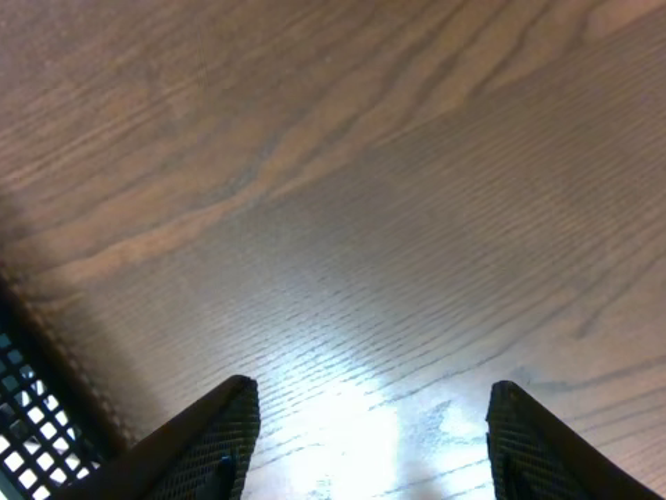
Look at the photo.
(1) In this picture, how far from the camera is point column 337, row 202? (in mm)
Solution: 294 millimeters.
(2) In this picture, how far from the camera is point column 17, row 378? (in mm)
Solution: 291 millimeters.
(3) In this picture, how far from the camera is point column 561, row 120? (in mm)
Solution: 275 millimeters.
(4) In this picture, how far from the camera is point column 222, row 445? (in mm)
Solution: 78 millimeters.
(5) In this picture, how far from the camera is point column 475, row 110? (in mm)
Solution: 278 millimeters.
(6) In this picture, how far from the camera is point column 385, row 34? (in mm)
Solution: 273 millimeters.
